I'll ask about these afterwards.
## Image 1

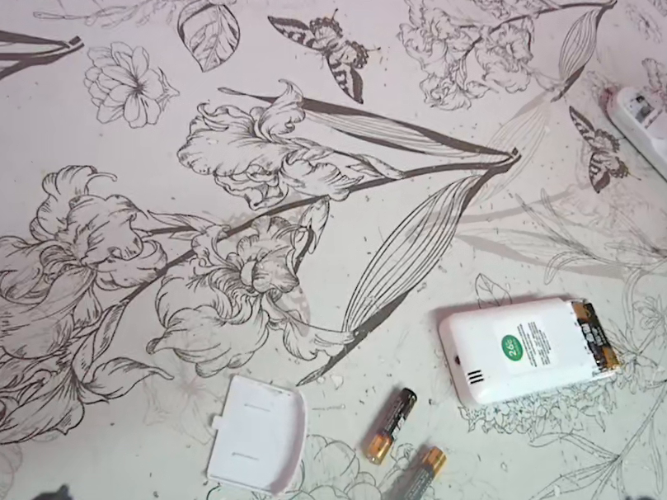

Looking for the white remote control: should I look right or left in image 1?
right

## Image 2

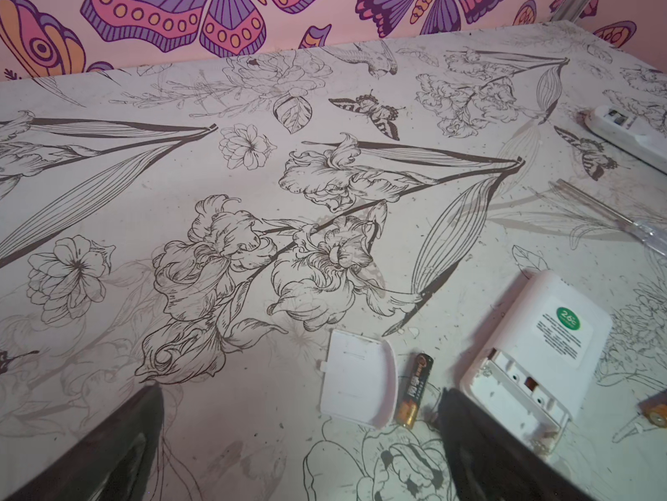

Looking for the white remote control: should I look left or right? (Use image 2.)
right

